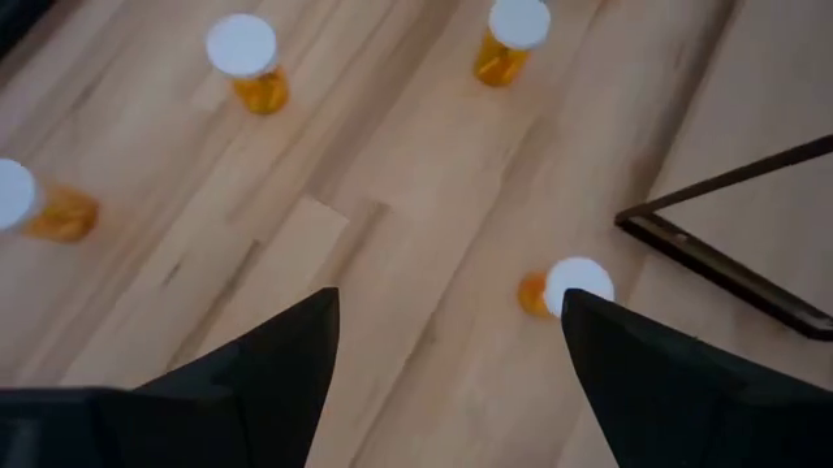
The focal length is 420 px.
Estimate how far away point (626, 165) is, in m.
0.371
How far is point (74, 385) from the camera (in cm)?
29.4
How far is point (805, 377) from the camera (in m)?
0.357
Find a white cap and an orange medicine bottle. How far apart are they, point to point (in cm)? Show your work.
White cap: pixel (241, 39), depth ≈ 28.1 cm
Orange medicine bottle: pixel (510, 33), depth ≈ 30.8 cm
Difference in the image plane ≈ 18.8 cm
Depth difference = 30.8 − 28.1 = 2.7 cm
Distance = √(difference in the image plane² + depth difference²) = √(18.8² + 2.7²) = 19.0 cm
